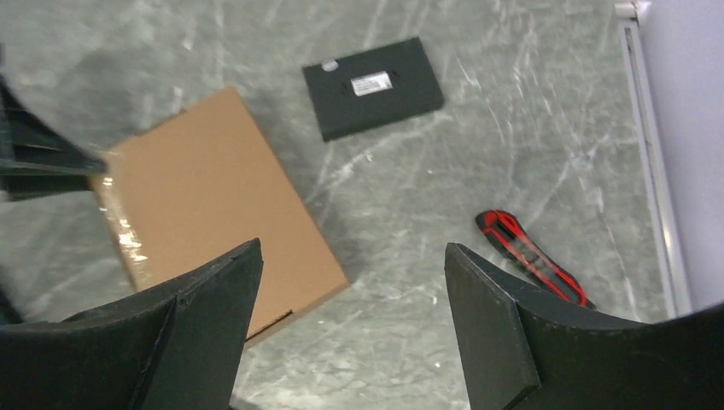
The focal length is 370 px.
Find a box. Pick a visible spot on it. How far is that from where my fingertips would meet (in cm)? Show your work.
Where the fingertips would meet: pixel (354, 250), depth ≈ 14.9 cm
Box: pixel (195, 190), depth ≈ 38.8 cm
Forward = object depth − fingertip depth = 38.8 − 14.9 = 23.9 cm
Right of the fingertips ≈ -17.7 cm
Down from the fingertips ≈ -3.3 cm
Straight-line distance = √(forward² + right² + down²) = √(23.9² + (-17.7)² + (-3.3)²) = 29.9 cm
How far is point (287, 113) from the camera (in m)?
0.48
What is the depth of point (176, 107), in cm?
48.7
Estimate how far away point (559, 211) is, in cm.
44.1
